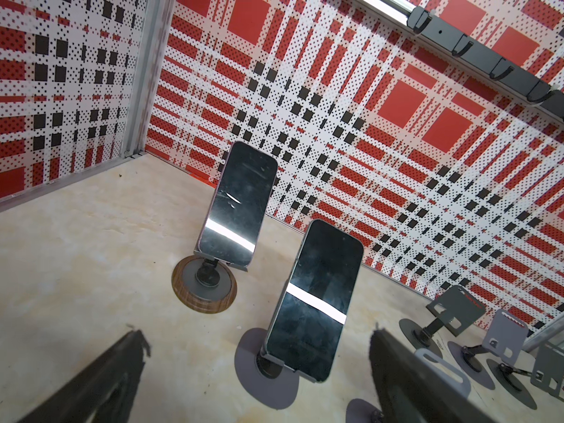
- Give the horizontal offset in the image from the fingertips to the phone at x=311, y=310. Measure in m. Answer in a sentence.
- The TCP must translate sideways to align with the phone at x=311, y=310, by 0.060 metres to the right.
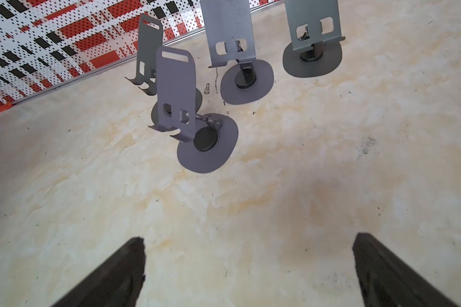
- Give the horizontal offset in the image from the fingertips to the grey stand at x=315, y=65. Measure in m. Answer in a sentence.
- The TCP must translate sideways to align with the grey stand at x=315, y=65, by 0.095 metres to the right.
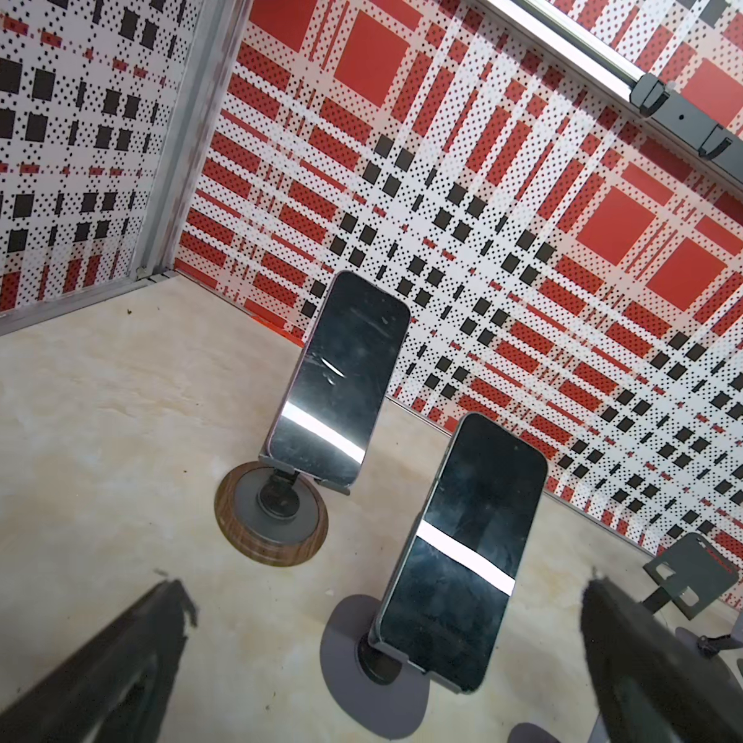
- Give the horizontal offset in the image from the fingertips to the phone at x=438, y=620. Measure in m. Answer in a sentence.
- The TCP must translate sideways to align with the phone at x=438, y=620, by 0.035 metres to the right.
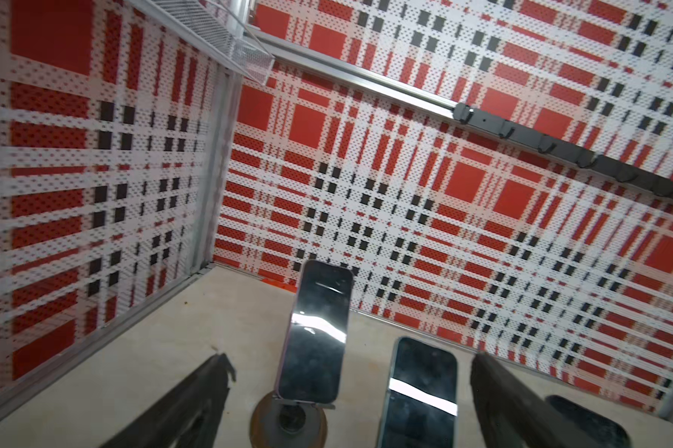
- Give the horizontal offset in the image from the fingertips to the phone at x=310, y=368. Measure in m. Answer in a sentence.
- The TCP must translate sideways to align with the phone at x=310, y=368, by 0.041 metres to the left.
